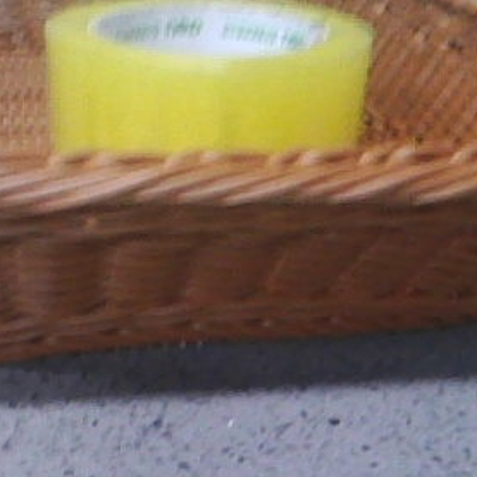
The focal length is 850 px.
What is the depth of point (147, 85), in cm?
25.7
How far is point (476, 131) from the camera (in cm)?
29.8
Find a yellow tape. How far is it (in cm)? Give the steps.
Location: (164, 73)
Opposite edges: (49, 75), (368, 70)
Apparent size = √((368 − 49)² + (75 − 70)²) = 319 px
Physical size ≈ 10.5 cm
Depth = focal length × physical size / apparent size = 850 × 10.5 / 319 = 28.0 cm
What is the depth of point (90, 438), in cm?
20.5
